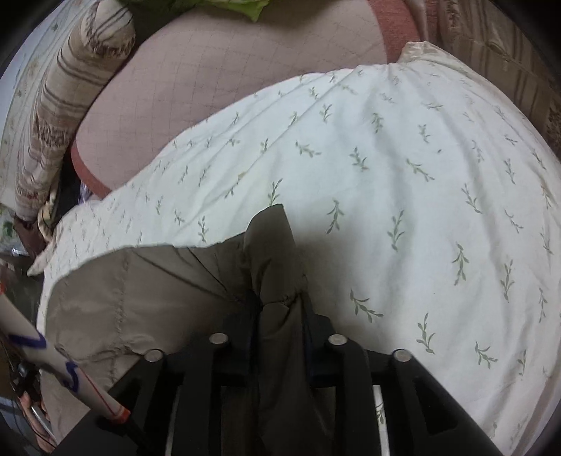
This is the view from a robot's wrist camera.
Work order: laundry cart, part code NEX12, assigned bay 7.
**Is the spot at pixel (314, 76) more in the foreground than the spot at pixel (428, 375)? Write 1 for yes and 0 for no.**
0

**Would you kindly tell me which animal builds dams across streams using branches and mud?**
The beaver builds dams across streams using branches and mud.

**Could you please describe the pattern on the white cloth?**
The white cloth has a scattered pattern of small, dark, leafy sprigs.

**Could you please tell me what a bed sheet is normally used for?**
A bed sheet is normally used to cover a mattress so that people can sleep on a clean, comfortable surface.

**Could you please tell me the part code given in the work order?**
The part code given in the work order is NEX12.

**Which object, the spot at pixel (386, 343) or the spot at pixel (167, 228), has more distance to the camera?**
The spot at pixel (167, 228)

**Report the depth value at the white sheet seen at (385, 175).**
14.4 centimeters

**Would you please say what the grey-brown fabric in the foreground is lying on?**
The grey-brown fabric is lying on the white patterned cloth.

